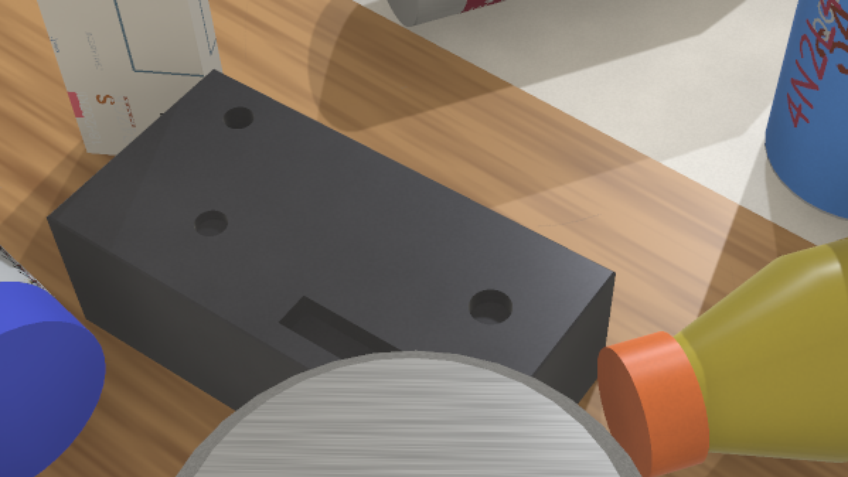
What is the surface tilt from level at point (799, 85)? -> 90°
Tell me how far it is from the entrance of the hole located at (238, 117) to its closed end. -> 0.6 cm
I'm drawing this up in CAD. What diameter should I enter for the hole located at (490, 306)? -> 1.0 cm
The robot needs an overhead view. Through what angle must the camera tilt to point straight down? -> 40°
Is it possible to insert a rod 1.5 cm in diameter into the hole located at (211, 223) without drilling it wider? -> No
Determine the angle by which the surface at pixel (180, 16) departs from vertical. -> 0°
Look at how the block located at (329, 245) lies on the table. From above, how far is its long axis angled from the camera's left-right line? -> 35°
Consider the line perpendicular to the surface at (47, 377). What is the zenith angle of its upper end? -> 90°
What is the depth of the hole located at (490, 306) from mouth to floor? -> 0.5 cm
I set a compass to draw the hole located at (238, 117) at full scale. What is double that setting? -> 0.7 cm
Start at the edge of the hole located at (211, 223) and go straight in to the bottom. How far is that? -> 0.3 cm
